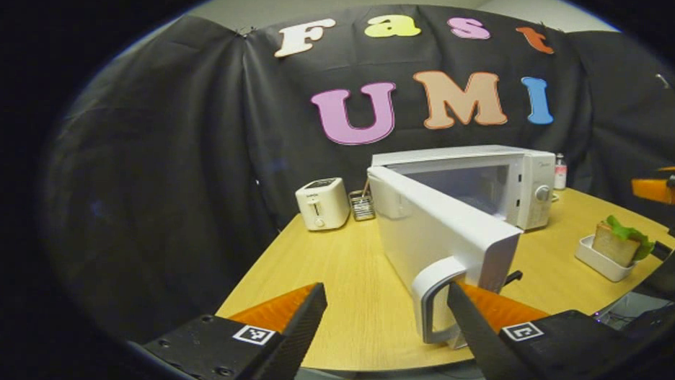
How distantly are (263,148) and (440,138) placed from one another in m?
0.678

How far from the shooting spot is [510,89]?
65.2cm

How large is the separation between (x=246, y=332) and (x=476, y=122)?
948 millimetres

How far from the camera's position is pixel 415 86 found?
748 mm

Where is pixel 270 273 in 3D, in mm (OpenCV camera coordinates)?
(-165, 216, 493)

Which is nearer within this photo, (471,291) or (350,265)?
(471,291)

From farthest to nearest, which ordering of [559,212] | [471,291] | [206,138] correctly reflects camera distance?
[206,138] → [559,212] → [471,291]

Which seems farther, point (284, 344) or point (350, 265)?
point (350, 265)

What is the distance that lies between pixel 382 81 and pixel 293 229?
2.243 feet

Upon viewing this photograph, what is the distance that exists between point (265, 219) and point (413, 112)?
0.762 metres

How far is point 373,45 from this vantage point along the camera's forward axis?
2.389 feet

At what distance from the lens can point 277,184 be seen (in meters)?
0.896

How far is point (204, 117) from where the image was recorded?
0.694m

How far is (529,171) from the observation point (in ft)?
1.168

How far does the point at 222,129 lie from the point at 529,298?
3.348 feet

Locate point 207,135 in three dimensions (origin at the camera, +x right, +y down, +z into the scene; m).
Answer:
(-0.479, -0.225, 0.714)

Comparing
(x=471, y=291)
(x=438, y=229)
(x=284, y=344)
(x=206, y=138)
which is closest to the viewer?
(x=284, y=344)

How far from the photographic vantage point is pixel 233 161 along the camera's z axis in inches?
32.35

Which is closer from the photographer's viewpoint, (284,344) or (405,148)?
(284,344)

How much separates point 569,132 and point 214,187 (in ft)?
4.709

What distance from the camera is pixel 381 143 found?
2.673 ft

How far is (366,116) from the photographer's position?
79.9cm

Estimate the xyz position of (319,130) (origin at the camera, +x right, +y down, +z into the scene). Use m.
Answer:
(-0.072, -0.249, 0.833)
